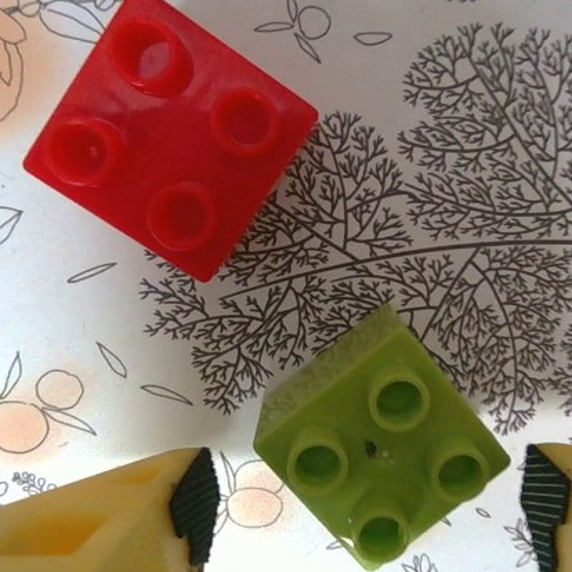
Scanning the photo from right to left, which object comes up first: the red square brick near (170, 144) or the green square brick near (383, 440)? the green square brick
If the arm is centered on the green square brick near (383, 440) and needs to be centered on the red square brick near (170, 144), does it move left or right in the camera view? left
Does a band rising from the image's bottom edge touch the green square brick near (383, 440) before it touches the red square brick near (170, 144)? yes
